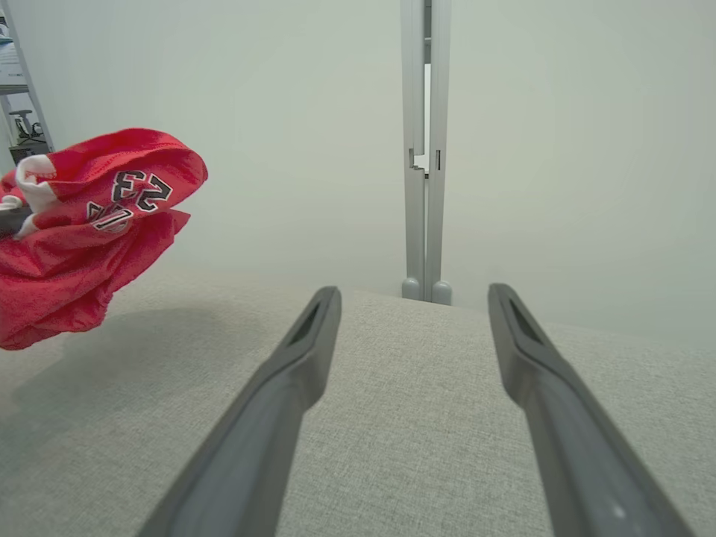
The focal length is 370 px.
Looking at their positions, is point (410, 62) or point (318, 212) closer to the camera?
point (410, 62)

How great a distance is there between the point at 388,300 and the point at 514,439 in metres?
0.22

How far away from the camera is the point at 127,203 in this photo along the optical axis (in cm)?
28.0

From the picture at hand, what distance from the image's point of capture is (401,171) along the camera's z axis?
2.282ft

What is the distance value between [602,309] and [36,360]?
0.80 m

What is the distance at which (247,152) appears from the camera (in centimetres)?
82.7

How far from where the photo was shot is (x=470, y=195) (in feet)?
2.15

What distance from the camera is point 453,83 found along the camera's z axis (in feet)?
1.96

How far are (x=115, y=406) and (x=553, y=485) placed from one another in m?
0.34

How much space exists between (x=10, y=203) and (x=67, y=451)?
17.9 centimetres

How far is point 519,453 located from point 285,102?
723 mm

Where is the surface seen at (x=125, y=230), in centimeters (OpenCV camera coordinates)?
(-16.7, -2.8, 28.4)

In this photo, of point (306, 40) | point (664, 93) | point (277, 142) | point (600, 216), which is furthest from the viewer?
point (277, 142)

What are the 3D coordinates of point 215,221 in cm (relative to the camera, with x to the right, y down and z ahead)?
(-34.6, -11.4, 94.7)

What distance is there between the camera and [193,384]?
0.32m

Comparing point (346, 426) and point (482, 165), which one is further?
point (482, 165)

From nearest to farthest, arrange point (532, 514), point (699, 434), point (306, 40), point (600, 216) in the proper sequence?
point (532, 514) → point (699, 434) → point (600, 216) → point (306, 40)

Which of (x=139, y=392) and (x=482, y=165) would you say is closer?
(x=139, y=392)

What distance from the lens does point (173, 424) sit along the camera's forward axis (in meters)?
0.28

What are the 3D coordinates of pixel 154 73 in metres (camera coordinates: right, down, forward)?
(-0.444, -0.427, 0.845)

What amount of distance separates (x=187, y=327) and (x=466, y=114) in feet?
1.72

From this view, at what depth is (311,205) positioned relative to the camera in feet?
2.66

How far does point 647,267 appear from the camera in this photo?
571mm
